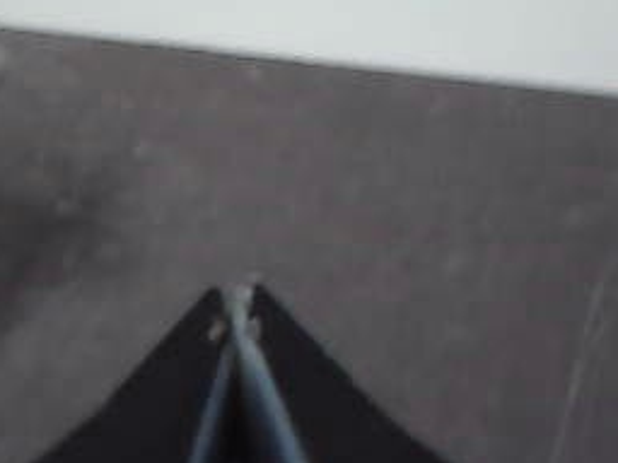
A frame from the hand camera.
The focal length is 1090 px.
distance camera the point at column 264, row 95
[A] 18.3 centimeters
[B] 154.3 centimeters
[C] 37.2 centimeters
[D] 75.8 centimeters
D
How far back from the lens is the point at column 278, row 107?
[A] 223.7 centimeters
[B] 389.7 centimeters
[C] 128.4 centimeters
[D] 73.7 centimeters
D
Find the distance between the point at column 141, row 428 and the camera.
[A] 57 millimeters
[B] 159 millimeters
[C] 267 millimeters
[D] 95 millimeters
D
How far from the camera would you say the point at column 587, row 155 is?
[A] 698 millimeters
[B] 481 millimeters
A
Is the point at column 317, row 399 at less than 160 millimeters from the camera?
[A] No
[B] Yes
B
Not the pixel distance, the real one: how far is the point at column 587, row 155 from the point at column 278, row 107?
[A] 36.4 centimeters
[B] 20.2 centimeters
B
